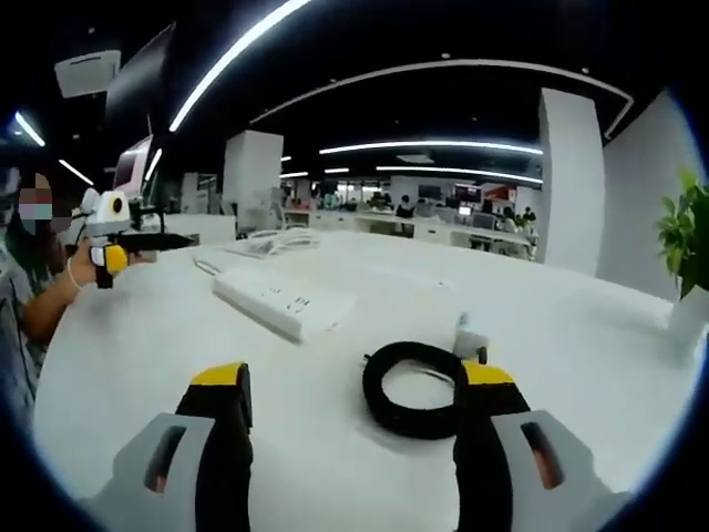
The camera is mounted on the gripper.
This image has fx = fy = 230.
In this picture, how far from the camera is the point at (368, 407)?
14.5 centimetres

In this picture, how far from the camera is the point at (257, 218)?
410.6 centimetres

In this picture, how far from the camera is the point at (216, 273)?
40.3 centimetres

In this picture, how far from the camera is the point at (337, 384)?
17.0 centimetres

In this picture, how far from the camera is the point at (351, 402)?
14.9 centimetres

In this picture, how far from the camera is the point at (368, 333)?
24.8 centimetres

